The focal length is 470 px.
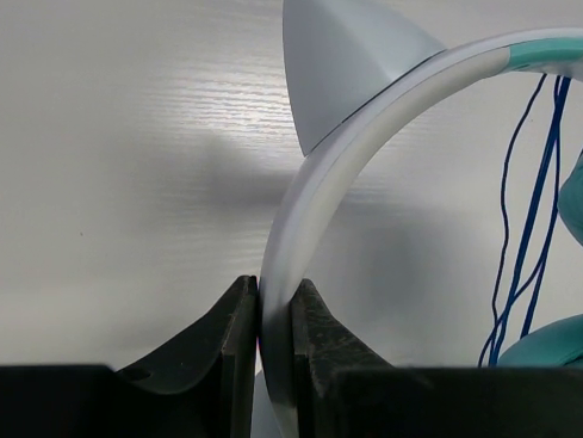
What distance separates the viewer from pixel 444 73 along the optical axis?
0.117 meters

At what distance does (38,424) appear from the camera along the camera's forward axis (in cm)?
3.1

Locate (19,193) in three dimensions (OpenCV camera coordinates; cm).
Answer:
(-12.1, -1.1, 20.8)

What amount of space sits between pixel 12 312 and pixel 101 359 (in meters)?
0.045

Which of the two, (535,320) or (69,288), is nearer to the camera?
(69,288)

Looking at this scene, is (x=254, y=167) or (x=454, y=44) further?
(x=454, y=44)

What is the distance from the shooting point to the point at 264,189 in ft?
0.786

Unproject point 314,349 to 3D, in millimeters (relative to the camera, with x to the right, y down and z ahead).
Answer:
(4, 25, 87)

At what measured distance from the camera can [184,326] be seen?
0.227m

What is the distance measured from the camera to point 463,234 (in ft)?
0.897

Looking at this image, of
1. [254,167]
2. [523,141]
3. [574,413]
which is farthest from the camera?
[523,141]

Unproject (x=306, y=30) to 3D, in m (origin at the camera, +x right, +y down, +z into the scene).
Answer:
(0.004, -0.052, 0.130)

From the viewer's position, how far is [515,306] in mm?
284

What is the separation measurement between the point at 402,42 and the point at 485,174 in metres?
0.180

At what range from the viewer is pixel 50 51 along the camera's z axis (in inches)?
8.36

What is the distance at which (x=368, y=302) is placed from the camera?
0.839ft

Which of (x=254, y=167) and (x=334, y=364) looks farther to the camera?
(x=254, y=167)

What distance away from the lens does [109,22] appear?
0.220m

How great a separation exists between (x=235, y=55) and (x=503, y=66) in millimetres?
149

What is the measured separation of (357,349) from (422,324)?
19.1cm

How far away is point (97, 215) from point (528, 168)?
0.249m

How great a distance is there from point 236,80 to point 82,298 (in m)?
0.129

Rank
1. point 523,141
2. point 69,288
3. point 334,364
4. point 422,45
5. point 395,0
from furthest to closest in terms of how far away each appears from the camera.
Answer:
point 523,141 > point 395,0 > point 69,288 > point 422,45 > point 334,364
